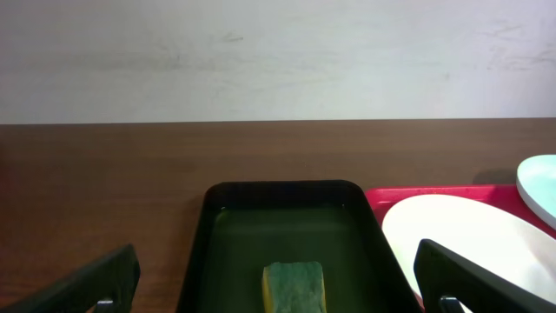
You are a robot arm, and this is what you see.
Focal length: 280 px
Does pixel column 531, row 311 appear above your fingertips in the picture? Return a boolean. False.
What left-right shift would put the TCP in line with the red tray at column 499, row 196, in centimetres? From here, 31 centimetres to the right.
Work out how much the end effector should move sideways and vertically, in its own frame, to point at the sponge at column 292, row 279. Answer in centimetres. The sideways and vertical offset from the gripper's axis to the sponge at column 292, row 279 is 1 centimetre to the right and 13 centimetres down.
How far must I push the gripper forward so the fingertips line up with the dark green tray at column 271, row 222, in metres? It's 0.20 metres.
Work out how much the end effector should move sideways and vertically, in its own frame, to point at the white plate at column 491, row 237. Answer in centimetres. The gripper should go 25 centimetres to the right and 15 centimetres down.
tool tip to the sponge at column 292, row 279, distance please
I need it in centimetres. 17 centimetres away.
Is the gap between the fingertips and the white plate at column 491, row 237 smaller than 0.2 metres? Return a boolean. false
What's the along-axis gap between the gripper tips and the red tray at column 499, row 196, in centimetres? Estimated 25 centimetres.
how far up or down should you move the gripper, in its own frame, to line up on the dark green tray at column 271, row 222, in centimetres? Go 15 centimetres down.
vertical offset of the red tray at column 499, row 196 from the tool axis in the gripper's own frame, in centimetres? The gripper's vertical error to the red tray at column 499, row 196, expressed in its own frame, is 15 centimetres down.
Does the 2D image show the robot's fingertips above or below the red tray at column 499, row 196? In the 2D image, the robot's fingertips are below the red tray at column 499, row 196.
